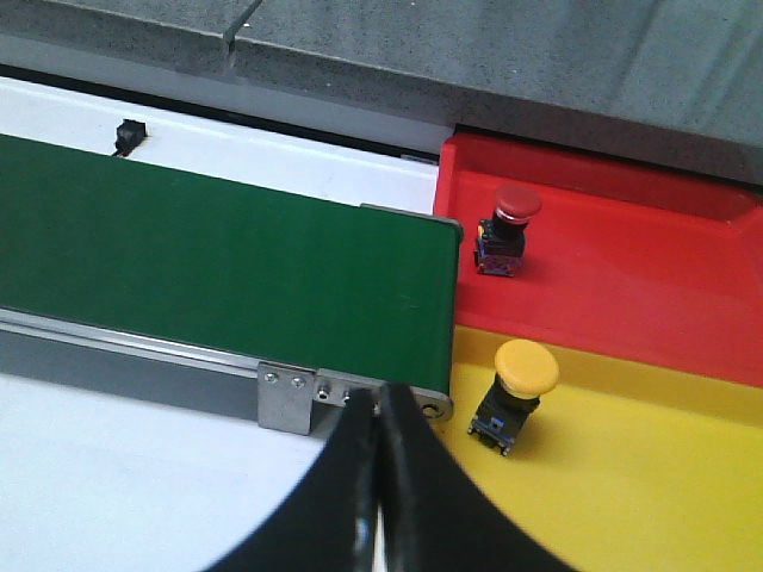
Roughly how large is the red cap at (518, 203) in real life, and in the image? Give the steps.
Real size ≈ 3.5 cm
Edge pixels: (496, 203), (541, 203)
Apparent size = 541 - 496 = 45 px
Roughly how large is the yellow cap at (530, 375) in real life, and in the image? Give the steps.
Real size ≈ 3.6 cm
Edge pixels: (514, 339), (539, 395)
Apparent size = √((539 - 514)² + (395 - 339)²) = 61 px
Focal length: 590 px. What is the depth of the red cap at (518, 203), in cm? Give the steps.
Distance from the camera = focal length × real size / apparent size = 590 × 3.5 / 45 = 45.9 cm
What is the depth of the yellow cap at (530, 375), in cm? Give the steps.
Distance from the camera = focal length × real size / apparent size = 590 × 3.6 / 61 = 34.8 cm
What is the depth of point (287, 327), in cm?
35.0
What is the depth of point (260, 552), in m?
0.064
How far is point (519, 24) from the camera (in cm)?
65.6
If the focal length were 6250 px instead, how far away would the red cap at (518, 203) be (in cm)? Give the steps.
Distance from the camera = focal length × real size / apparent size = 6250 × 3.5 / 45 = 486.1 cm
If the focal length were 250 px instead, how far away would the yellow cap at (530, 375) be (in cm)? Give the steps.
Distance from the camera = focal length × real size / apparent size = 250 × 3.6 / 61 = 14.8 cm
